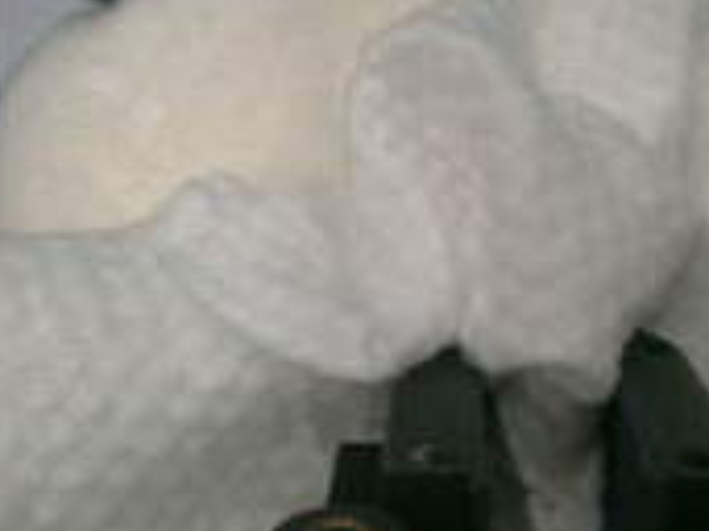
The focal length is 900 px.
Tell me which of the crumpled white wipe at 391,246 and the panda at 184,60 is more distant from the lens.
the panda
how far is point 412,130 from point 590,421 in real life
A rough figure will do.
4 cm
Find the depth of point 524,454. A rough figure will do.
9 cm
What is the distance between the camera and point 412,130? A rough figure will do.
10 cm
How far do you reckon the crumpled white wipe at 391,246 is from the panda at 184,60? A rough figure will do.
7 cm
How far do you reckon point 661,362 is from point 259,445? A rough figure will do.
4 cm
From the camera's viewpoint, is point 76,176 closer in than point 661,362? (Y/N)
N
